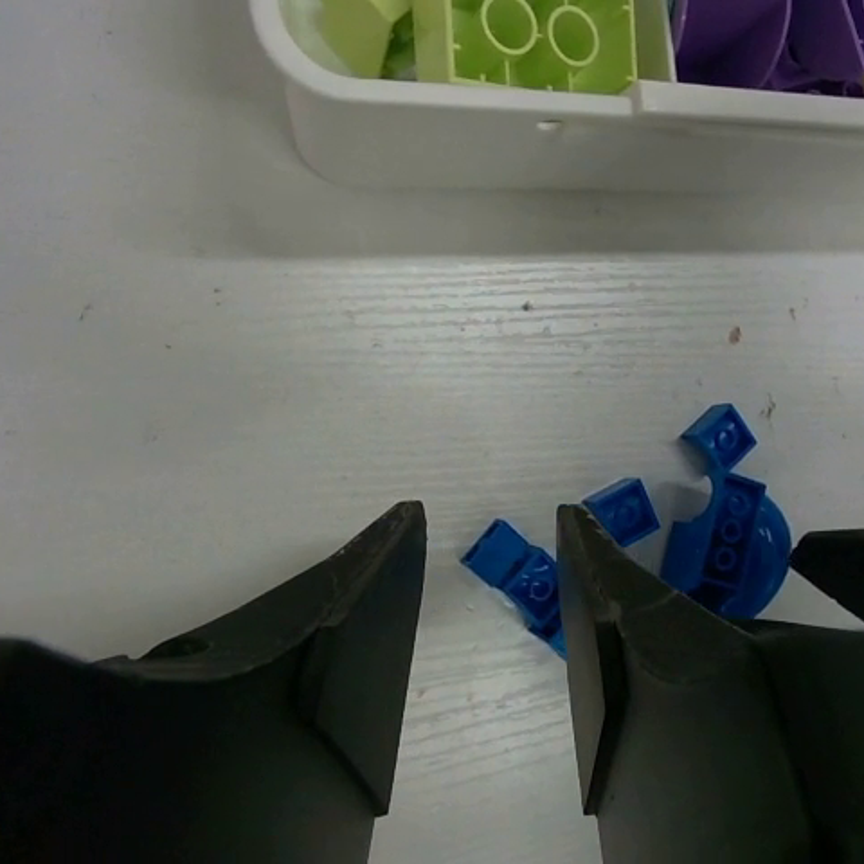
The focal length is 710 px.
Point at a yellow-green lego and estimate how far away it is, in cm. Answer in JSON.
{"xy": [573, 45], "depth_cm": 15.8}
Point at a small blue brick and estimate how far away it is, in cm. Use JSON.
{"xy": [621, 508], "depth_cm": 19.8}
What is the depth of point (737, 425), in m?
0.214
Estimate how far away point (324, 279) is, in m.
0.181
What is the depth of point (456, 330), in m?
0.192
